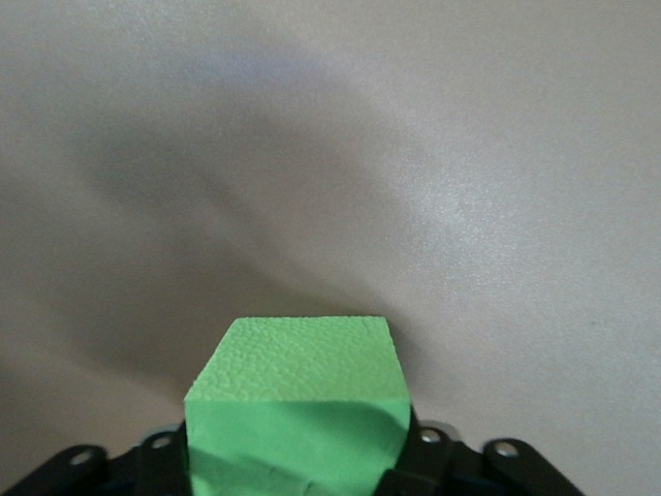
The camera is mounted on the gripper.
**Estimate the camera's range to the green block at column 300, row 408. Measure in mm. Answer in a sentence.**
It's roughly 103 millimetres from the lens.

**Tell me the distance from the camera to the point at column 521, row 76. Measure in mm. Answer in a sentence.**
That's 142 millimetres.

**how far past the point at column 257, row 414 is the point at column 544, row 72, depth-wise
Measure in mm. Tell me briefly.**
Estimated 38 millimetres.

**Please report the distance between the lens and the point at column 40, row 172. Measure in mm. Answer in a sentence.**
The depth is 152 millimetres.

